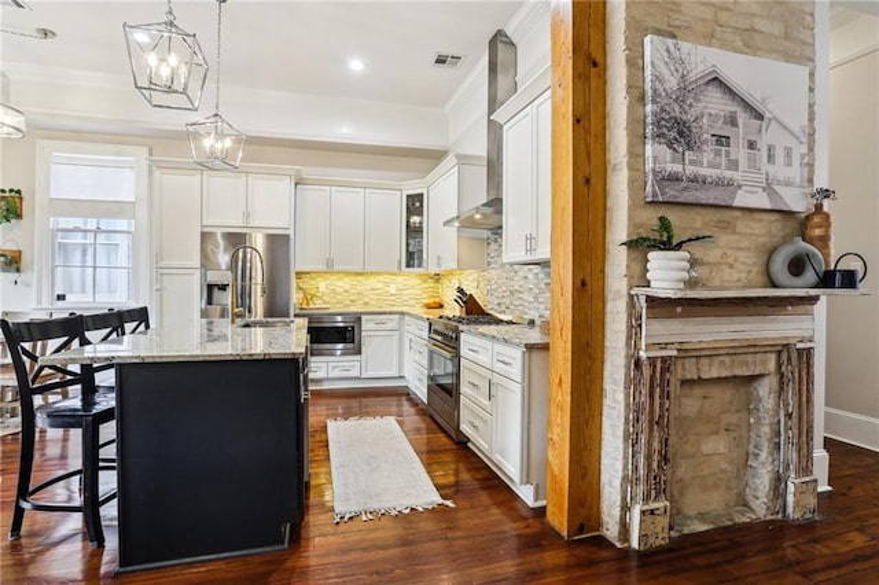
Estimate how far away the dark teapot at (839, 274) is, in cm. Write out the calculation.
Edges: (811, 267), (867, 264)
Actual size ≈ 29.2 cm
Size in the image = sqrt((867 - 811)^2 + (267 - 264)^2) = 56 px
Focal length ≈ 460 px
Distance from the camera = focal length * actual size / size in the image = 460 * 29.2 / 56 = 239.9 cm
